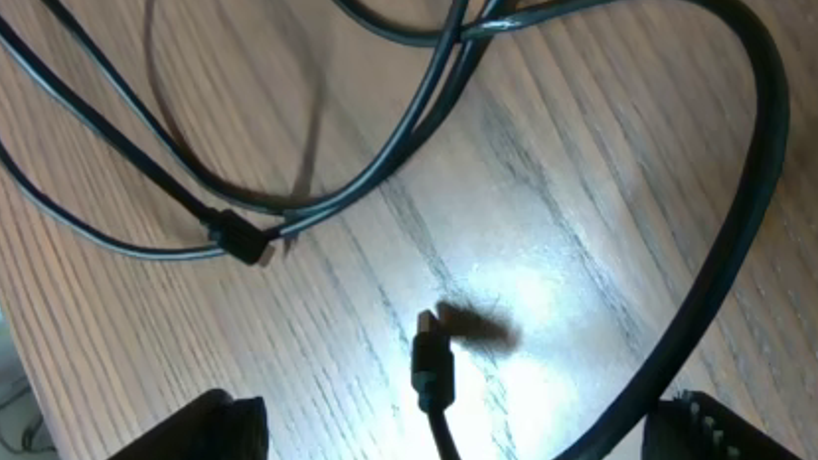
**After going 3.4 cm forward, am I still short of the small plug @ column 433, row 348? Reply YES or NO.**
YES

**How far to the side of the end effector does the small plug @ column 433, row 348 lie?**
0.6 cm left, roughly.

